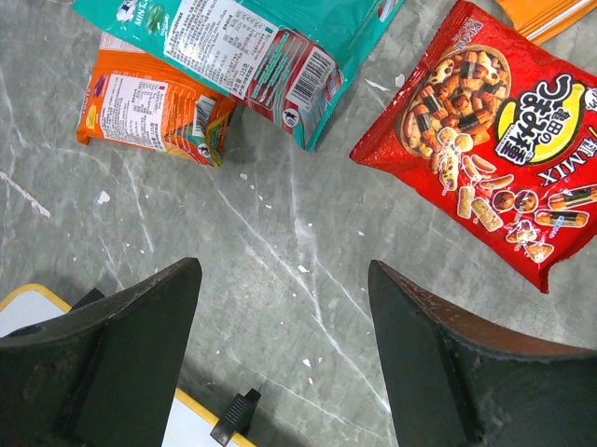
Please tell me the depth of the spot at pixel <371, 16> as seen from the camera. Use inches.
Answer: 9.5 in
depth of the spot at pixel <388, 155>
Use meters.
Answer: 0.223 m
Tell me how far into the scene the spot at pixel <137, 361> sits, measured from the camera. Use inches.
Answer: 3.7 in
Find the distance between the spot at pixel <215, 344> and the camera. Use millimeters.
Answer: 283 mm
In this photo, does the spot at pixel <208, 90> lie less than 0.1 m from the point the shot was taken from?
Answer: no
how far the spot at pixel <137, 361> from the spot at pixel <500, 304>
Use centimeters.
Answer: 21.2 cm
